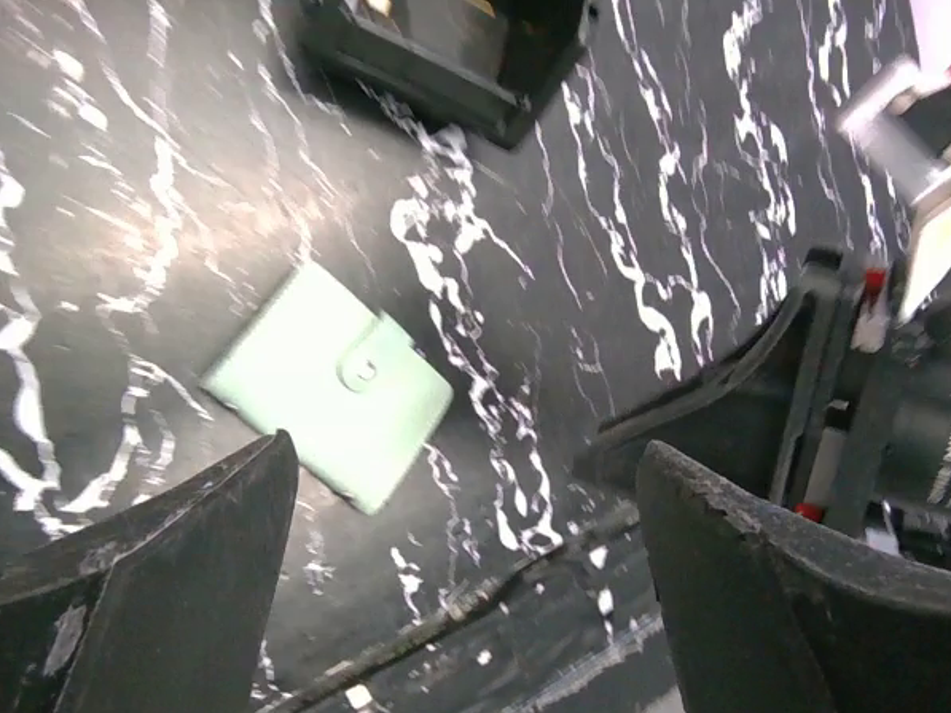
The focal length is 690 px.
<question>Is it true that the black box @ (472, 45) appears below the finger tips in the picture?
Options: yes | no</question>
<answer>no</answer>
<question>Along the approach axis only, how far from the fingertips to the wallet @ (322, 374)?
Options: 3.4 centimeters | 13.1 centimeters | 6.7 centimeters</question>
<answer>13.1 centimeters</answer>
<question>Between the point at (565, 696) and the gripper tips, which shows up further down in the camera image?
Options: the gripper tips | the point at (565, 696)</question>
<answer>the point at (565, 696)</answer>
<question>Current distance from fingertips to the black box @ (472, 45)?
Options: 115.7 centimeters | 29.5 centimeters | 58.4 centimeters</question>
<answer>29.5 centimeters</answer>
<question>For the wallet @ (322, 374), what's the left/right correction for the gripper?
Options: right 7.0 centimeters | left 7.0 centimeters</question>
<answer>left 7.0 centimeters</answer>
